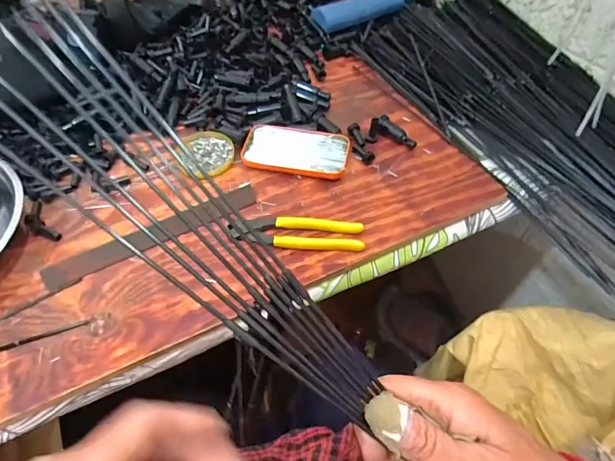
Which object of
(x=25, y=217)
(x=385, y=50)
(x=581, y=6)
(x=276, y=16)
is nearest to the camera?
(x=25, y=217)

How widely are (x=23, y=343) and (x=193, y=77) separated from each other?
1.563 ft

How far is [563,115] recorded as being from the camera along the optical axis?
59.2 centimetres

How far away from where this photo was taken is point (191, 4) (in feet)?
2.371

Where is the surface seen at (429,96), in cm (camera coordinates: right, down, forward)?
(18.8, -20.9, 63.9)

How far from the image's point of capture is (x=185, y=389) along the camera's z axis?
0.553 meters

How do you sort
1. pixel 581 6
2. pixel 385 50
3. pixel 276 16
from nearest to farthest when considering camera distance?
1. pixel 581 6
2. pixel 385 50
3. pixel 276 16

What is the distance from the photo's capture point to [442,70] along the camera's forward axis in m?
0.659

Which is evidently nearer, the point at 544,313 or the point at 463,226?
the point at 463,226

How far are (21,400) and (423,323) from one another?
1100mm

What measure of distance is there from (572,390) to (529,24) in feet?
1.890

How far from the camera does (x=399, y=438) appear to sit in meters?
0.212

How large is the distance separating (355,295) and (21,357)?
897 mm

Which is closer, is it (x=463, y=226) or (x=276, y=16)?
(x=463, y=226)

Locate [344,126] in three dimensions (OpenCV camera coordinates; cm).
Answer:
(5.5, -16.0, 62.2)

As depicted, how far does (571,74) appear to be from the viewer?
0.621 meters

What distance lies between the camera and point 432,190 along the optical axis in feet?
1.781

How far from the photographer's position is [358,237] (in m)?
0.499

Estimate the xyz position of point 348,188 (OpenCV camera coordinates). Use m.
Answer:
(0.054, -0.057, 0.547)

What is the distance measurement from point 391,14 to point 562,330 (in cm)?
59.7

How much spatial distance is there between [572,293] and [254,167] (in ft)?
2.193

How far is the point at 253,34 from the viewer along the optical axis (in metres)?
0.743
